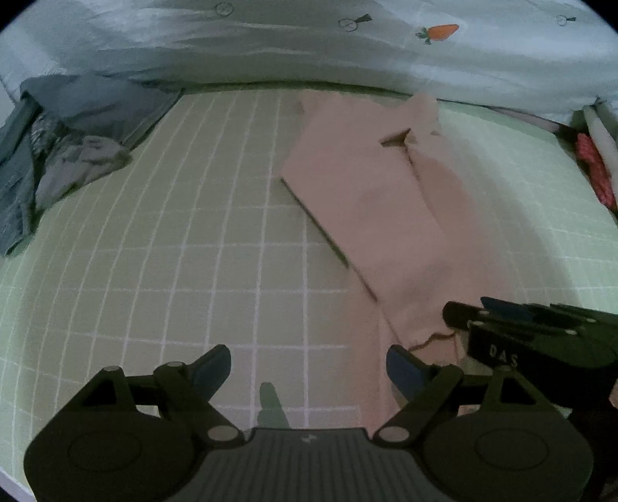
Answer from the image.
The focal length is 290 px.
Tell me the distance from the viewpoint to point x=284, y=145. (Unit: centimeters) Point x=284, y=145 sits 36.2 cm from the camera.
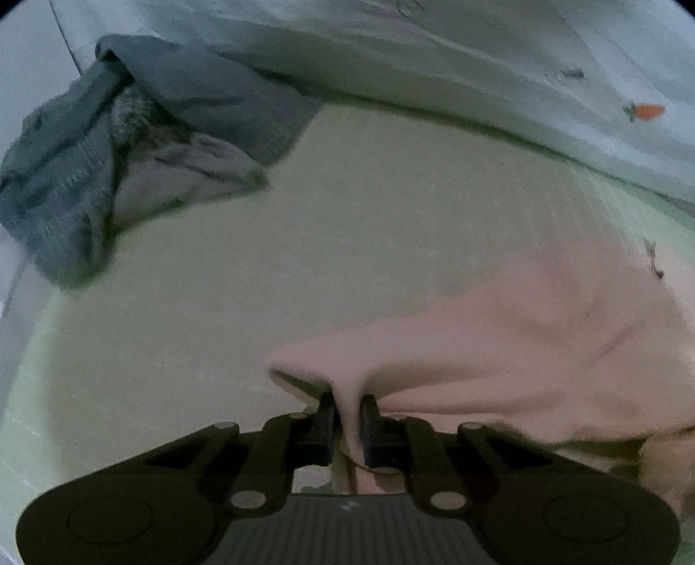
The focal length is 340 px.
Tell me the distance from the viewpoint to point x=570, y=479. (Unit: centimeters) Point x=570, y=479 sits 5.3 cm from the camera.
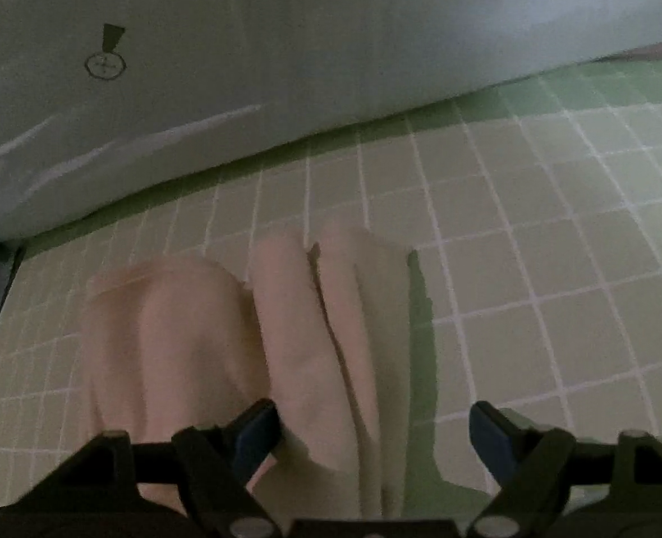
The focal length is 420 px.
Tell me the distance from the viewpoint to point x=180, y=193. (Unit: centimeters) Point x=180, y=193 sits 34.3 cm from the camera.
